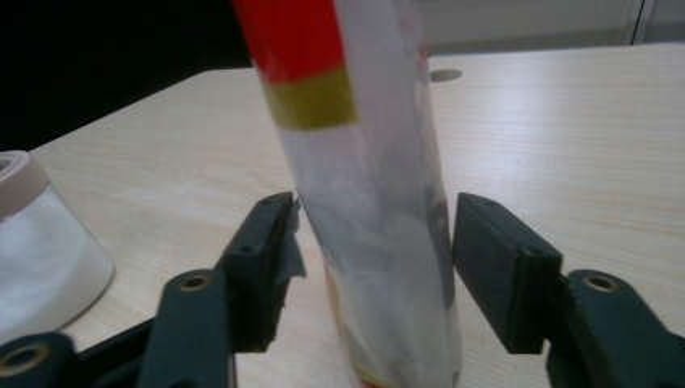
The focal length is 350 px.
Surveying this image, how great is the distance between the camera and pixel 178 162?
0.382 meters

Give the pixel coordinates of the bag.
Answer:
(364, 162)

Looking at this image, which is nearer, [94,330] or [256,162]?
[94,330]

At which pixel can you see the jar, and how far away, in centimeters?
(39,243), 19.5 centimeters

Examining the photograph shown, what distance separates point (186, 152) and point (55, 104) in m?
0.532

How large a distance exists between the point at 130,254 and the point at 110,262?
1.9cm

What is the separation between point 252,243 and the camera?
0.073 metres

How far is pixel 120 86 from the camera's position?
81.7cm

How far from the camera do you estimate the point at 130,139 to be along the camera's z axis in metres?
0.474

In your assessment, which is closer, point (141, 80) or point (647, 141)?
point (647, 141)

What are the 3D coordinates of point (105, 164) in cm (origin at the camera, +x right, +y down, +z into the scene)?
(-28.5, -3.6, 42.1)

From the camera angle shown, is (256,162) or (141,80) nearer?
(256,162)

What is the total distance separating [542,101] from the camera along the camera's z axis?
13.13 inches

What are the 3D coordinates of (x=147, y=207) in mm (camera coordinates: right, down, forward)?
(-175, 13, 316)

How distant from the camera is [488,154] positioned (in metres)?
0.277

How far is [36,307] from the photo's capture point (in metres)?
0.201

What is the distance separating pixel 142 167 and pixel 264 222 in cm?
37.1

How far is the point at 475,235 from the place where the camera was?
8.5 centimetres

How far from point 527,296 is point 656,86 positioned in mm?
362
